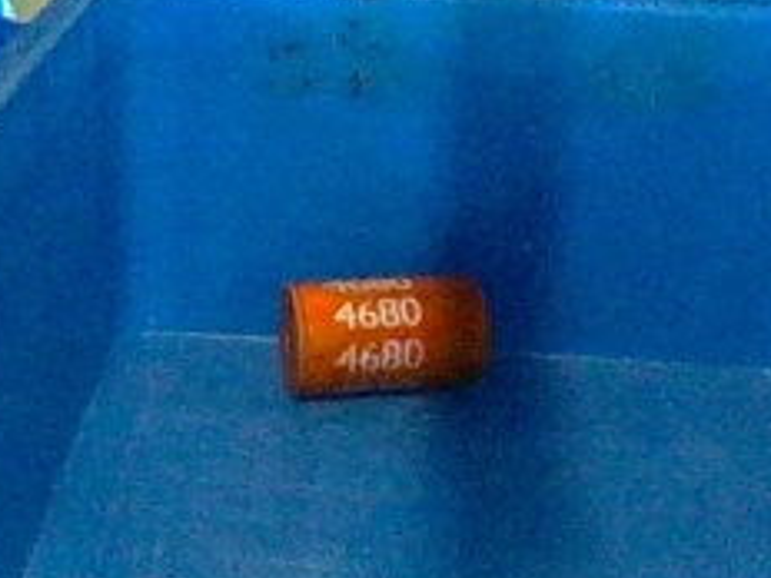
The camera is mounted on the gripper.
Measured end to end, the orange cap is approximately 85mm.
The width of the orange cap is 43mm.
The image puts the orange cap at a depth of 526mm.
